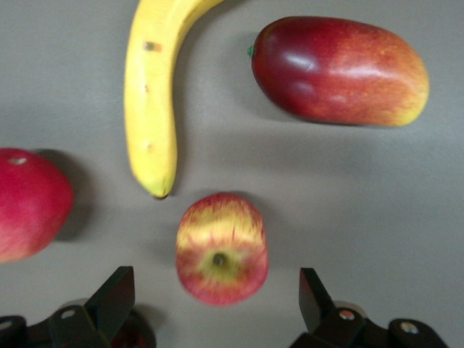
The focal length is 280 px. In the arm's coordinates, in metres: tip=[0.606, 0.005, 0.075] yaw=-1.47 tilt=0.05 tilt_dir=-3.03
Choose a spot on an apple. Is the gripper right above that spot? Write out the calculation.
Apple: at (220, 246)
Going straight down, the gripper lands at: (218, 269)
Error right in the image ≈ 0.002 m
Error up in the image ≈ 0.017 m
Image right, in the arm's axes = (cos(yaw), sin(yaw)) = (cos(-1.47), sin(-1.47)) = (0.101, -0.995)
Image up, in the arm's axes = (-sin(yaw), cos(yaw)) = (0.995, 0.101)
Move = error right * image right + error up * image up = 0.002 * (0.101, -0.995) + 0.017 * (0.995, 0.101) = (0.017, 0.000) m
Goal = tip + move = (0.606, 0.005) + (0.017, 0.000) = (0.623, 0.005) m
Distance to move = sqrt(0.017^2 + 0.000^2) = 0.017 m
Lined up (within 0.02 m)? 0.017 < 0.02, so yes
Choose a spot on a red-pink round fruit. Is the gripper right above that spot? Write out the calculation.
Red-pink round fruit: at (29, 202)
Going straight down, the gripper lands at: (218, 269)
Error right in the image ≈ -0.122 m
Error up in the image ≈ 0.045 m
Image right, in the arm's axes = (cos(yaw), sin(yaw)) = (cos(-1.47), sin(-1.47)) = (0.101, -0.995)
Image up, in the arm's axes = (-sin(yaw), cos(yaw)) = (0.995, 0.101)
Move = error right * image right + error up * image up = -0.122 * (0.101, -0.995) + 0.045 * (0.995, 0.101) = (0.032, 0.126) m
Goal = tip + move = (0.606, 0.005) + (0.032, 0.126) = (0.638, 0.131) m
Distance to move = sqrt(0.032^2 + 0.126^2) = 0.130 m
Lined up (within 0.02 m)? 0.130 >= 0.02, so no
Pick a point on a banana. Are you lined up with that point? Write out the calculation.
Banana: at (151, 94)
Going straight down, the gripper lands at: (218, 269)
Error right in the image ≈ -0.044 m
Error up in the image ≈ 0.113 m
Image right, in the arm's axes = (cos(yaw), sin(yaw)) = (cos(-1.47), sin(-1.47)) = (0.101, -0.995)
Image up, in the arm's axes = (-sin(yaw), cos(yaw)) = (0.995, 0.101)
Move = error right * image right + error up * image up = -0.044 * (0.101, -0.995) + 0.113 * (0.995, 0.101) = (0.108, 0.055) m
Goal = tip + move = (0.606, 0.005) + (0.108, 0.055) = (0.714, 0.060) m
Distance to move = sqrt(0.108^2 + 0.055^2) = 0.121 m
Lined up (within 0.02 m)? 0.121 >= 0.02, so no
